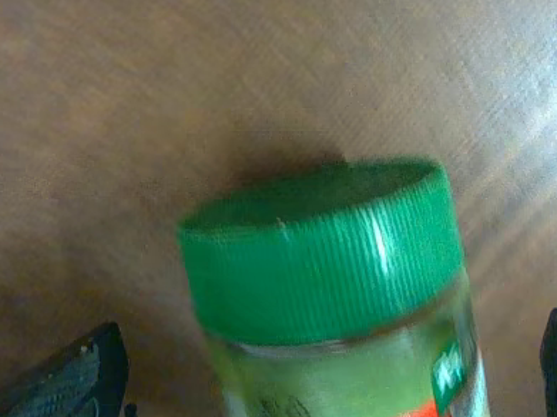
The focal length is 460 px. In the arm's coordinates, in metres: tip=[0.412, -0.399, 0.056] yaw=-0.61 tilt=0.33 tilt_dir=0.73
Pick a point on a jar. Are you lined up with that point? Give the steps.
Jar: pixel (324, 259)
Going straight down, the gripper lands at: (318, 346)
Offset right in the picture ≈ 0.000 m
Offset up in the picture ≈ 0.021 m
Picture right, in the arm's axes = (cos(yaw), sin(yaw)) = (cos(-0.61), sin(-0.61)) = (0.820, -0.573)
Picture up, in the arm's axes = (-sin(yaw), cos(yaw)) = (0.573, 0.820)
Move = offset right × picture right + offset up × picture up = 0.000 × (0.820, -0.573) + 0.021 × (0.573, 0.820) = (0.012, 0.017) m
Target = tip + move = (0.412, -0.399) + (0.012, 0.017) = (0.424, -0.382) m
Length of the move = √(0.012² + 0.017²) = 0.021 m
Lined up (within 0.02 m)? 0.021 ≥ 0.02, so no
